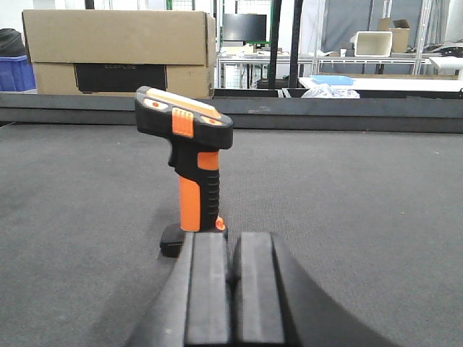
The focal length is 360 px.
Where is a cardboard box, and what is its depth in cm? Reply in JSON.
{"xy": [90, 52], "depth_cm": 96.3}
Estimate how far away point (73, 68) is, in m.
0.985
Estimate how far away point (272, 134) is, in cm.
92.1
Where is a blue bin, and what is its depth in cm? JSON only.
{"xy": [17, 72], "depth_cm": 167.9}
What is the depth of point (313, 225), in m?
0.484
